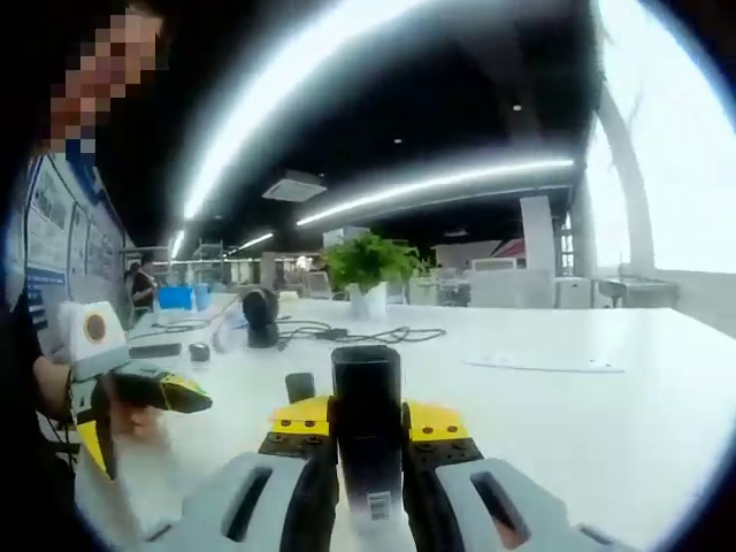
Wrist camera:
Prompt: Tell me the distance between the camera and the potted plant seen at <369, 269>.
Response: Depth: 81.1 cm.

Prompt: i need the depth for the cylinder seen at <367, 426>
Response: Its depth is about 9.1 cm.

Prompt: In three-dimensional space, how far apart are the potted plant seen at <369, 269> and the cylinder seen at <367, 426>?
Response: Around 72.8 cm.

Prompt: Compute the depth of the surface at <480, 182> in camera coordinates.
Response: Estimated at 387.8 cm.

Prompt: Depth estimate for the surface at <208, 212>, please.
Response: Its depth is about 397.1 cm.

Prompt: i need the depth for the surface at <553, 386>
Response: Its depth is about 24.7 cm.

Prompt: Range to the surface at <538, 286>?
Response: 104.5 cm.

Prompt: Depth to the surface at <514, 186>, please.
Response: Somewhere near 372.7 cm.

